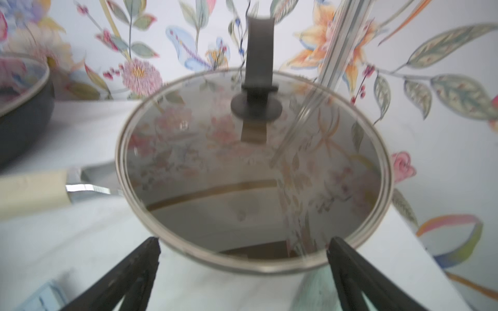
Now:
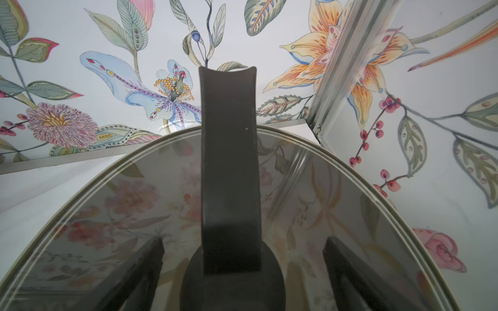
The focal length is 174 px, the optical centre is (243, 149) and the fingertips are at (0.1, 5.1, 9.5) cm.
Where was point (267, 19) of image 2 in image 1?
[284, 14]
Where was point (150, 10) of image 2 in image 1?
[213, 3]
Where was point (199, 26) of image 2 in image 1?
[240, 15]
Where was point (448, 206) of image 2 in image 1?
[403, 129]
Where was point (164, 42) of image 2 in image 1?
[217, 24]
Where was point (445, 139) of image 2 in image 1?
[399, 83]
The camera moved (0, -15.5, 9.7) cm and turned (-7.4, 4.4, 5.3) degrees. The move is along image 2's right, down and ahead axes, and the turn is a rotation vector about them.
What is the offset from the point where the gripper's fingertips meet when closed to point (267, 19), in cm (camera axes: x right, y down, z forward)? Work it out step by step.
In image 1: (284, 14)
Lens distortion: small, but non-square pixels can throw off triangulation
Depth by eye: about 24.5 cm
Right of the camera: about 3.4 cm
Down from the camera: about -17.0 cm
From the fingertips = (right, down, depth) - fingertips = (3.4, -17.0, 24.5) - (0.1, 5.1, 9.5) = (3.3, -22.1, 15.0) cm
Is that point where the fingertips would close? no
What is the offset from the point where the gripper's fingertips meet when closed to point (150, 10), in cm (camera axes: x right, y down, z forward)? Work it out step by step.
In image 1: (213, 3)
Lens distortion: small, but non-square pixels can throw off triangulation
Depth by eye: about 21.2 cm
Right of the camera: about -11.4 cm
Down from the camera: about -15.8 cm
From the fingertips = (right, down, depth) - fingertips = (-11.4, -15.8, 21.2) - (0.1, 5.1, 9.5) = (-11.5, -20.9, 11.7) cm
Is that point where the fingertips would close? no
